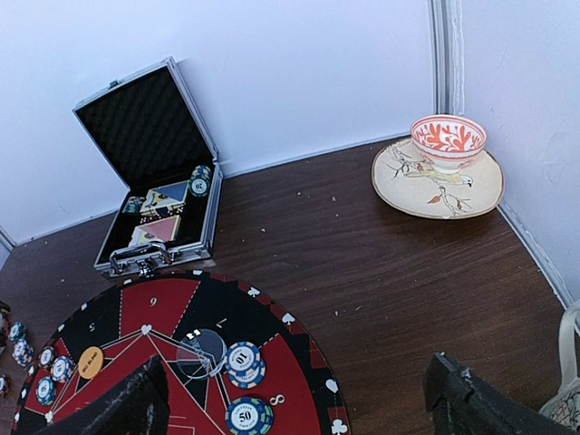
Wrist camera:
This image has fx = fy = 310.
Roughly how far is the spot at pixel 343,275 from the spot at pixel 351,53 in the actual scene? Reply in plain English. About 35.9 centimetres apart.
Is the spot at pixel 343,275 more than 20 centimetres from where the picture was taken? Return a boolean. true
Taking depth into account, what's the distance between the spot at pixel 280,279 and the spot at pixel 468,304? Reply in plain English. I get 21.9 centimetres.
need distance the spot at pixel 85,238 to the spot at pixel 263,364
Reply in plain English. 49.4 centimetres or so.
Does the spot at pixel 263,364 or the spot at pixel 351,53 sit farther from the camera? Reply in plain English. That would be the spot at pixel 351,53.
